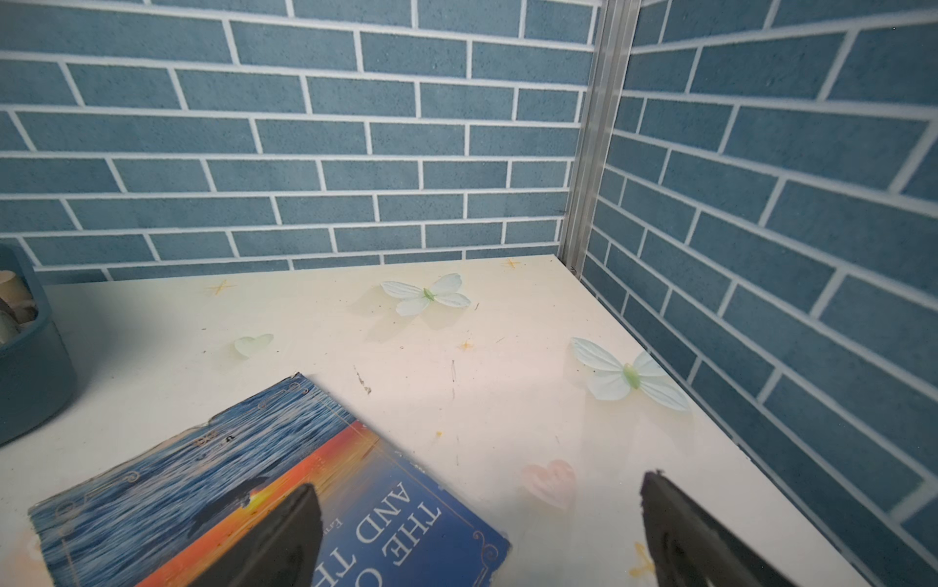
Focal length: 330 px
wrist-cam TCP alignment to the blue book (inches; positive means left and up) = 7.0, -3.6
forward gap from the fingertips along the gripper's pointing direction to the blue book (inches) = 1.8
